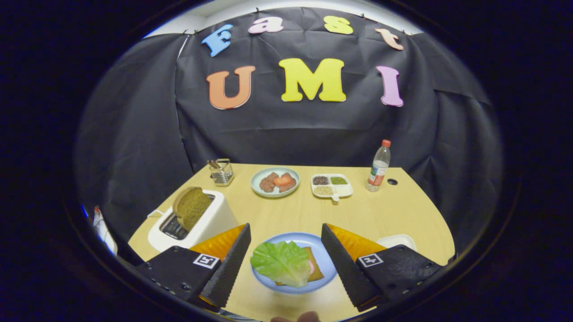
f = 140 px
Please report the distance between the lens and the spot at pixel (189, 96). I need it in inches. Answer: 25.2
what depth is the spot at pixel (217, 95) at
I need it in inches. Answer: 27.0
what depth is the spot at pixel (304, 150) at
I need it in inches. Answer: 32.2
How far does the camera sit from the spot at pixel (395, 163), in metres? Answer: 0.787
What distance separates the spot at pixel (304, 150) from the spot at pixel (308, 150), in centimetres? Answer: 2.1
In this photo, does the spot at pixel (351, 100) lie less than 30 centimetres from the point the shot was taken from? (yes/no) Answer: no
